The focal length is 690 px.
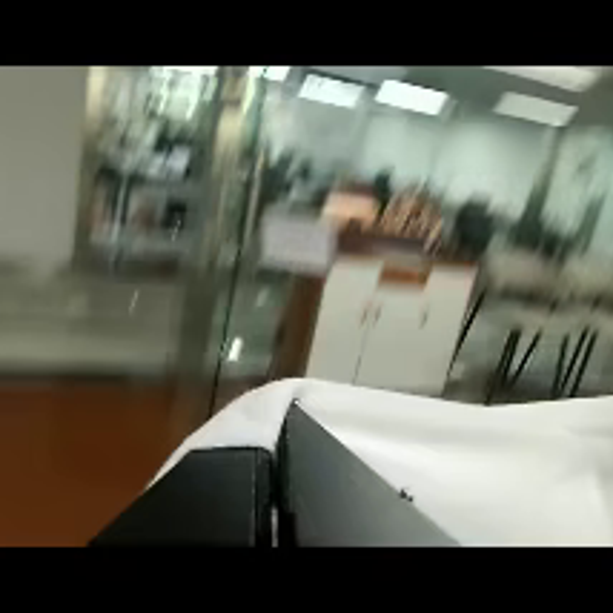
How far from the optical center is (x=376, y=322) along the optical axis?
183.6 cm

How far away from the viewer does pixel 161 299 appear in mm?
1869

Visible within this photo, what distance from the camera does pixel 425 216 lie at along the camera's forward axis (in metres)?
2.005

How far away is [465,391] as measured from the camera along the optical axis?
6.990 ft

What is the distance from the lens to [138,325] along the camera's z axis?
188.8 centimetres

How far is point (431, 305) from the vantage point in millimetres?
1904

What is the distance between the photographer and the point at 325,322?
175.8cm

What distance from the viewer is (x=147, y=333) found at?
1.895 meters

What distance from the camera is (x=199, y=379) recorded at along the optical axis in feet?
5.721
